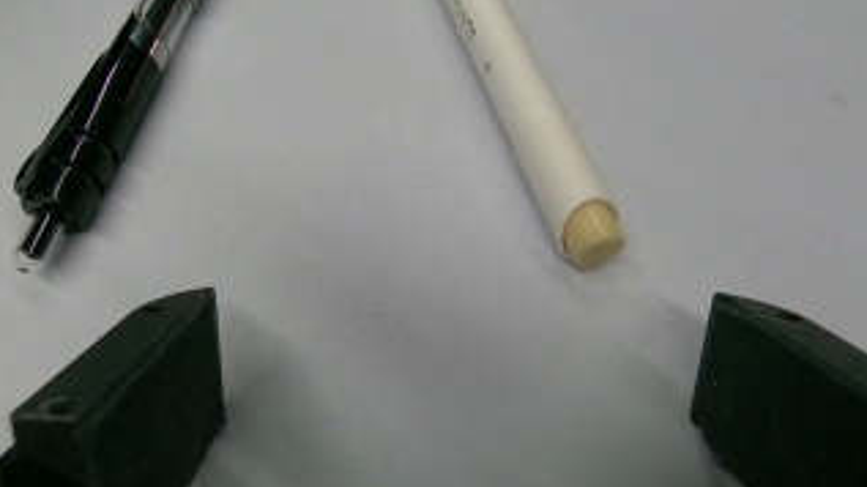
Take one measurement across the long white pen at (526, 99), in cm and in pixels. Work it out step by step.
Physical span ≈ 1.2 cm
Edges: (496, 114), (551, 88)
Span in the image = √((551 − 496)² + (114 − 88)²) = 61 px
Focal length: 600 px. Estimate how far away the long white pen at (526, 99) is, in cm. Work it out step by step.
Depth = focal length × physical span ÷ span in the image = 600 × 1.2 ÷ 61 = 11.8 cm
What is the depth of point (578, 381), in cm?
10.6
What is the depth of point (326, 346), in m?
0.109
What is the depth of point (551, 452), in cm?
9.9
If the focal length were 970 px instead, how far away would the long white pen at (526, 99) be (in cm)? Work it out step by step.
Depth = focal length × physical span ÷ span in the image = 970 × 1.2 ÷ 61 = 19.1 cm
